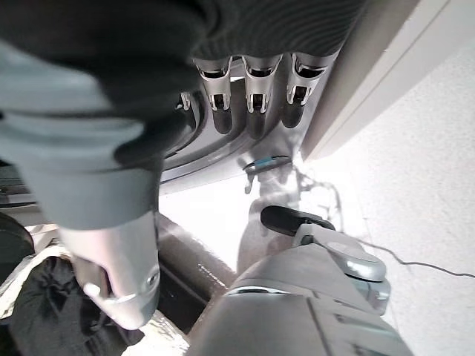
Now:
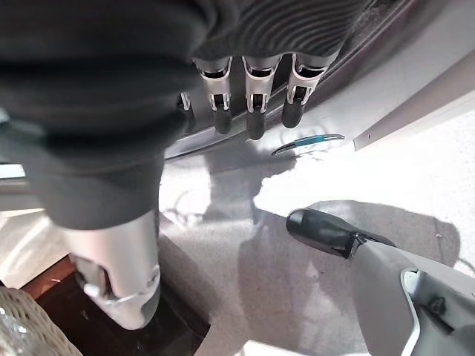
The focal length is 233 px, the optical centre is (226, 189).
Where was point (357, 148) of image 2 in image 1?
[303, 160]
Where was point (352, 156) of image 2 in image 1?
[301, 165]
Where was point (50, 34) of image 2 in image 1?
on the gripper
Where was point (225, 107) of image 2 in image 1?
on the gripper
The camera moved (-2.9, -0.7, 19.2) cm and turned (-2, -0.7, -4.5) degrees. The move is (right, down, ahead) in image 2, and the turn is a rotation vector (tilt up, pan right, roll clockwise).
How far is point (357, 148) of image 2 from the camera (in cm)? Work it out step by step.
Match in image 1: (303, 160)
Lens distortion: small
Without the rotation = (303, 160) rotated by (2, 0.7, 4.5) degrees = (309, 158)
Parallax in x = 309 − 357 = -48 px
Pixels from centre = 309 − 226 = 83 px
Depth = (focal length × move right − pixels from centre × move ahead) / parallax = (233 × (-2.9) − 83 × 19.2) / (-48) = (-675.7 − 1593.6) / (-48) = -2269.3 / (-48) = 47.3 cm
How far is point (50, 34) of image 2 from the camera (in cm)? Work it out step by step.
Match in image 1: it moves with the camera, so can't triangulate
Depth by eye ≈ 3.8 cm
